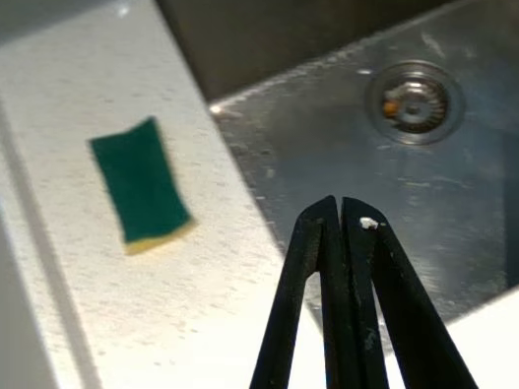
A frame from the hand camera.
Suppose the round drain gets nudged to the left in the picture; would it end up more centred?
[A] no [B] yes
Answer: [B] yes
Sweeping the round drain away from the green sponge means moving it which way in the image, left or right?
[A] left [B] right
Answer: [B] right
Which would a lidar pulse from the camera bounce back from sooner: the green sponge or the round drain?
[A] the round drain [B] the green sponge
Answer: [B] the green sponge
Which side of the image, left or right, is farther from the green sponge?
[A] right [B] left
Answer: [A] right
